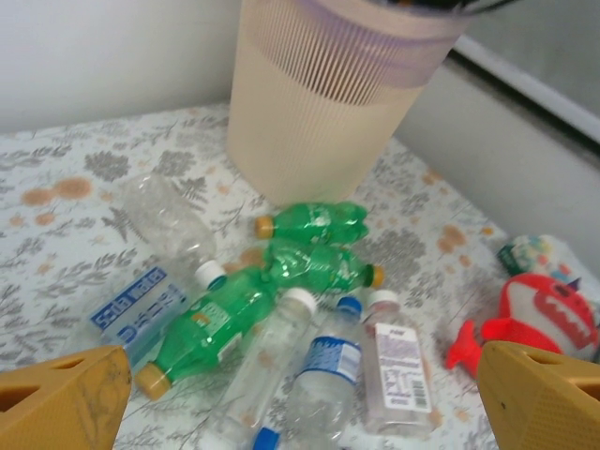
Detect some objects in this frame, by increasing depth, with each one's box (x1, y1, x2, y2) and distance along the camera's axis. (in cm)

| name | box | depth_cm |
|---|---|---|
| clear plastic bottle | [201, 288, 316, 450] | 31.4 |
| clear plastic bottle | [63, 261, 203, 372] | 32.9 |
| green plastic bottle | [135, 267, 278, 400] | 33.6 |
| clear plastic bottle | [286, 296, 362, 442] | 34.3 |
| clear plastic bottle | [362, 291, 432, 436] | 36.9 |
| white trash bin | [228, 0, 470, 205] | 40.6 |
| green plastic bottle | [264, 239, 384, 292] | 43.7 |
| red shark plush toy | [446, 274, 598, 378] | 45.8 |
| green plastic bottle | [255, 202, 368, 244] | 47.9 |
| clear plastic bottle | [123, 172, 225, 289] | 48.4 |

